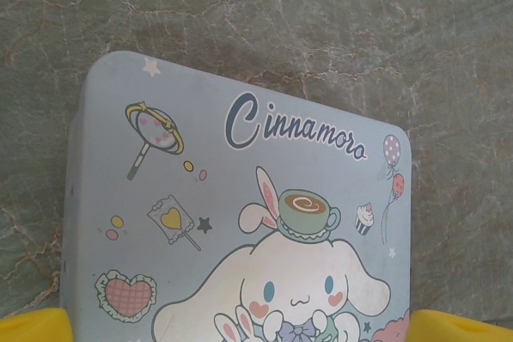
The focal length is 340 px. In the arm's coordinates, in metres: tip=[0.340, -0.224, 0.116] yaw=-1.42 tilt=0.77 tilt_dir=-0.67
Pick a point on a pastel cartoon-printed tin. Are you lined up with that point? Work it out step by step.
Pastel cartoon-printed tin: at (221, 156)
Going straight down, the gripper lands at: (190, 303)
Gap right in the picture ≈ 0.012 m
Gap up in the picture ≈ 0.052 m
Picture right, in the arm's axes = (cos(yaw), sin(yaw)) = (cos(-1.42), sin(-1.42)) = (0.150, -0.989)
Picture up, in the arm's axes = (-sin(yaw), cos(yaw)) = (0.989, 0.150)
Move = gap right · picture right + gap up · picture up = 0.012 · (0.150, -0.989) + 0.052 · (0.989, 0.150) = (0.053, -0.004) m
Target = tip + move = (0.340, -0.224) + (0.053, -0.004) = (0.393, -0.228) m
Length of the move = √(0.053² + (-0.004)²) = 0.053 m
Lined up (within 0.02 m)? 0.053 ≥ 0.02, so no
